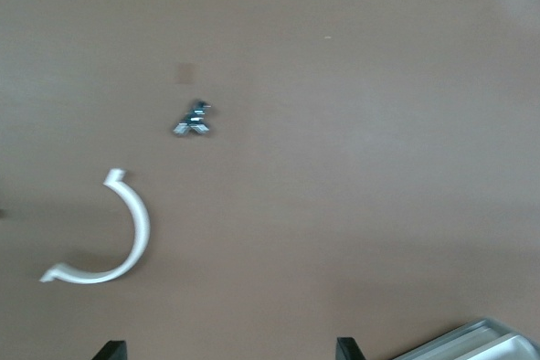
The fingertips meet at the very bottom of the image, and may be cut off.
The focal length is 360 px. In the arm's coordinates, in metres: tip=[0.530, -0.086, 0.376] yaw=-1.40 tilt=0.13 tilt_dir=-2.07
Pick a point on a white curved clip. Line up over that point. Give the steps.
White curved clip: pixel (63, 272)
Spot straight below the gripper: (223, 212)
Offset right in the picture ≈ -0.236 m
Offset up in the picture ≈ -0.076 m
Picture right, in the arm's axes = (cos(yaw), sin(yaw)) = (cos(-1.40), sin(-1.40)) = (0.170, -0.985)
Picture up, in the arm's axes = (-sin(yaw), cos(yaw)) = (0.985, 0.170)
Move = offset right · picture right + offset up · picture up = -0.236 · (0.170, -0.985) + (-0.076) · (0.985, 0.170) = (-0.115, 0.220) m
Target = tip + move = (0.530, -0.086) + (-0.115, 0.220) = (0.415, 0.134) m
Distance to move = √((-0.115)² + 0.220²) = 0.248 m
Lined up before the move (within 0.02 m)? 0.248 ≥ 0.02, so no
